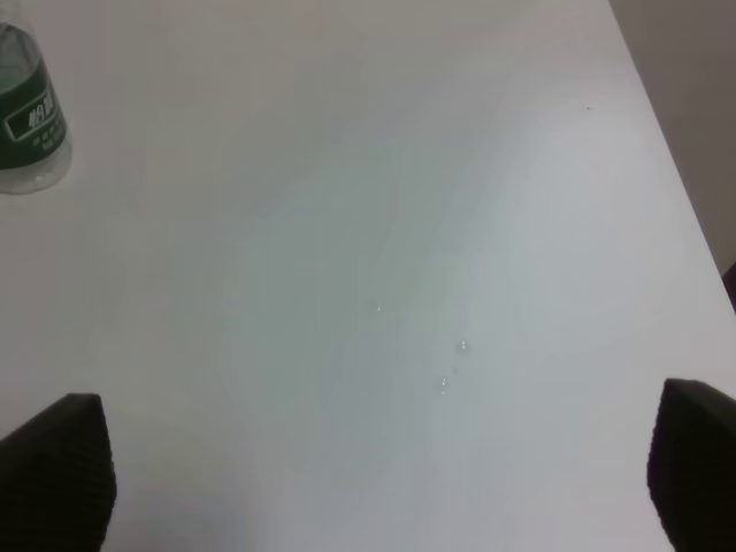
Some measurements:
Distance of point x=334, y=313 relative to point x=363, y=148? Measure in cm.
~13.4 cm

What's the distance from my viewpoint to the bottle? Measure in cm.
~38.5 cm

